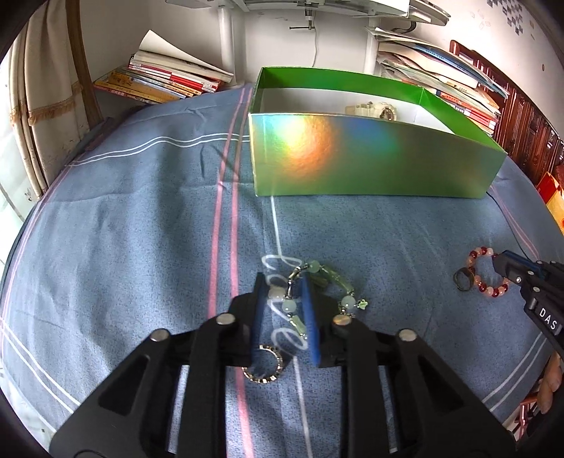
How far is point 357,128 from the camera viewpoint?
13.0 centimetres

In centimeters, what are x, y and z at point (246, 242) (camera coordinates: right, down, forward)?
(-2.5, 1.3, 15.2)

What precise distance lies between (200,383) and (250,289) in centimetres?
8.3

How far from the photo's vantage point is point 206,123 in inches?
11.18

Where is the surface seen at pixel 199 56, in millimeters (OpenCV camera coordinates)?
(-213, -433, 406)

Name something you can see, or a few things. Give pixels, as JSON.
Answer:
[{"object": "small sparkly silver ring", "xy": [263, 365]}]

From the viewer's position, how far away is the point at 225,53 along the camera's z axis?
36.5cm

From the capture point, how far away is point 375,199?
18.0 centimetres

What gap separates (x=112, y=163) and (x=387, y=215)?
1.146 feet

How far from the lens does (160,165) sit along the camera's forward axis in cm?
20.8

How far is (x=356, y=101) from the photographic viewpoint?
0.29m

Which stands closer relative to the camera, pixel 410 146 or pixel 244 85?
pixel 410 146

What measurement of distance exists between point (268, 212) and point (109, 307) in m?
0.15

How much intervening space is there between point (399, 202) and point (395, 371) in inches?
6.22

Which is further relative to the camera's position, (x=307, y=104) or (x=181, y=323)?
(x=307, y=104)

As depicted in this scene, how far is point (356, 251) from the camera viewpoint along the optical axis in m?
0.15

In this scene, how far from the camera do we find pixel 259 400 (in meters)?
0.09

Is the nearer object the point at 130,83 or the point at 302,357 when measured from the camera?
the point at 302,357
